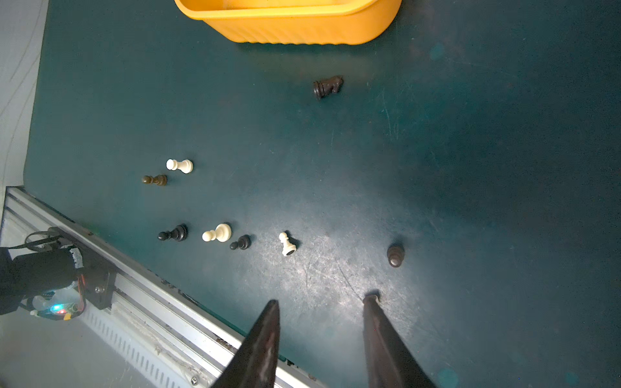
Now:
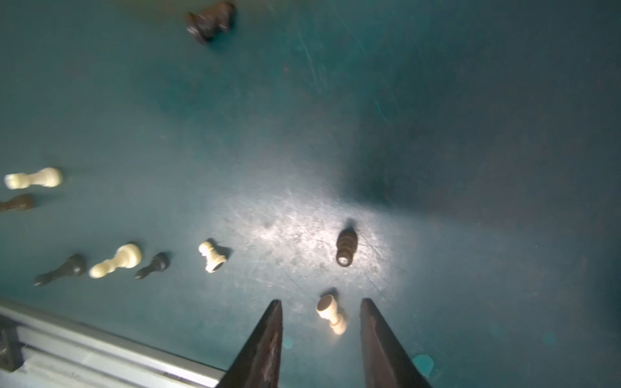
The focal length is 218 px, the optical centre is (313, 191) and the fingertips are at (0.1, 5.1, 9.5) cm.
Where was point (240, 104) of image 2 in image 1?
[333, 140]
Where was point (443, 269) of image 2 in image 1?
[474, 292]
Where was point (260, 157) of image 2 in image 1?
[339, 178]
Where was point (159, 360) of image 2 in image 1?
[216, 326]
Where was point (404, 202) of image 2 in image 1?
[446, 230]
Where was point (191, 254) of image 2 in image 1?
[270, 240]
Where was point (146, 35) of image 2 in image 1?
[281, 89]
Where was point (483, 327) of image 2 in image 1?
[506, 353]
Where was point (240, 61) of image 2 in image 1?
[339, 113]
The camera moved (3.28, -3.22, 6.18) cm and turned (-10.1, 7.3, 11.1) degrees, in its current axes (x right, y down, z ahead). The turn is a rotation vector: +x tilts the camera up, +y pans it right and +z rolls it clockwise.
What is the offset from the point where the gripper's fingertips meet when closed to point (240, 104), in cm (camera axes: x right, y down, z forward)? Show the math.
Same point in image 1: (333, 140)
Lens distortion: small
With the camera's turn undone = (333, 140) rotated by (10.1, -7.3, -11.1) degrees = (291, 97)
Parallax in x = 291 - 240 = 51 px
Pixels from centre = 291 - 313 = -22 px
Depth = (focal length × move right - pixels from centre × move ahead) / parallax = (218 × 3.28 - (-22) × 6.18) / 51 = (715.04 - (-135.96)) / 51 = 851 / 51 = 16.7 cm
Right of the camera ≈ -5.6 cm
Down from the camera ≈ -6.2 cm
Offset = (right, down, depth) - fingertips = (-5.6, -6.2, 16.7) - (0.1, 5.1, 9.5) = (-5.7, -11.3, 7.2) cm
Between the fingers? no
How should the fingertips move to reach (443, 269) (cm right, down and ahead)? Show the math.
Same point in image 1: (474, 292)
Lens distortion: small
With the camera's turn undone = (474, 292) rotated by (10.1, -7.3, -11.1) degrees = (439, 217)
Parallax in y = 217 - 269 = -52 px
Pixels from centre = 217 - 191 = 26 px
Depth = (focal length × move down - pixels from centre × move ahead) / parallax = (218 × (-3.22) - 26 × 6.18) / (-52) = (-701.96 - 160.68) / (-52) = -862.64 / (-52) = 16.6 cm
Right of the camera ≈ 9.9 cm
Down from the camera ≈ 5.6 cm
Offset = (right, down, depth) - fingertips = (9.9, 5.6, 16.6) - (0.1, 5.1, 9.5) = (9.8, 0.5, 7.1) cm
Between the fingers? no
